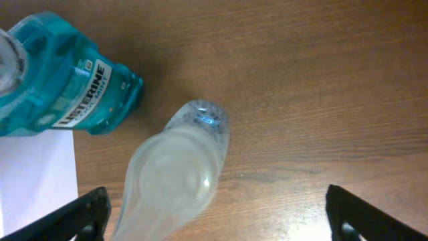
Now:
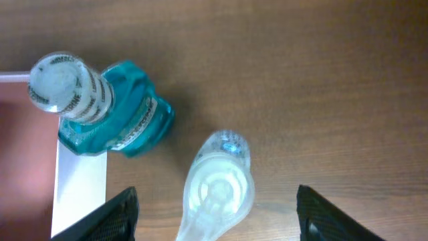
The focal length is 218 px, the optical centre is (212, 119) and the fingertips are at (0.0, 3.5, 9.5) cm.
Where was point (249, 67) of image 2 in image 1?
[226, 21]
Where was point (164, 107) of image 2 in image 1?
[125, 73]
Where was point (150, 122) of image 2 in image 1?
[106, 91]
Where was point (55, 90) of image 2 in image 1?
out of view
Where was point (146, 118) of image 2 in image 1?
[97, 87]
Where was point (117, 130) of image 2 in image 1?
[47, 103]
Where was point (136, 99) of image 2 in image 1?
[68, 62]
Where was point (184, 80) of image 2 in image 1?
[151, 42]
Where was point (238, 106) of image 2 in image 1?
[216, 68]
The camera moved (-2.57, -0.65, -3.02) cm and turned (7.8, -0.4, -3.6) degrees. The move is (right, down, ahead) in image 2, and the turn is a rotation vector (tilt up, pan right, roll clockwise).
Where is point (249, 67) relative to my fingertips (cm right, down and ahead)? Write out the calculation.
Same point in image 1: (226, 21)
Lens distortion: small
Corrected for the turn = (226, 21) rotated by (-7.8, 0.4, 3.6) degrees = (232, 56)
Disparity in x = 232 − 249 = -17 px
Pixels from centre = 232 − 212 = 20 px
Depth = (focal length × move right − pixels from centre × move ahead) ÷ disparity = (218 × (-2.57) − 20 × (-3.02)) ÷ (-17) = (-560.26 − (-60.4)) ÷ (-17) = -499.86 ÷ (-17) = 29.4 cm
Right of the camera = (x − centre x) × depth ÷ focal length = (249 − 212) × 29.4 ÷ 218 = 5.0 cm
Down from the camera = (y − centre y) × depth ÷ focal length = (67 − 119) × 29.4 ÷ 218 = -7.0 cm
Offset = (right, down, depth) − fingertips = (5.0, -7.0, 29.4) − (0.0, 3.5, 9.5) = (5.0, -10.5, 19.9) cm
If I closed now, would that point be between the fingertips? no
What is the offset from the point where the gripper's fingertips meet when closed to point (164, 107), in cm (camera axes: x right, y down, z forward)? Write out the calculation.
Same point in image 1: (125, 73)
Lens distortion: small
Corrected for the turn = (125, 73) rotated by (-7.8, 0.4, 3.6) degrees = (131, 98)
Disparity in x = 131 − 164 = -33 px
Pixels from centre = 131 − 212 = -81 px
Depth = (focal length × move right − pixels from centre × move ahead) ÷ disparity = (218 × (-2.57) − (-81) × (-3.02)) ÷ (-33) = (-560.26 − 244.62) ÷ (-33) = -804.88 ÷ (-33) = 24.4 cm
Right of the camera = (x − centre x) × depth ÷ focal length = (164 − 212) × 24.4 ÷ 218 = -5.4 cm
Down from the camera = (y − centre y) × depth ÷ focal length = (107 − 119) × 24.4 ÷ 218 = -1.3 cm
Offset = (right, down, depth) − fingertips = (-5.4, -1.3, 24.4) − (0.0, 3.5, 9.5) = (-5.4, -4.8, 14.9) cm
If I closed now, would that point be between the fingertips? no
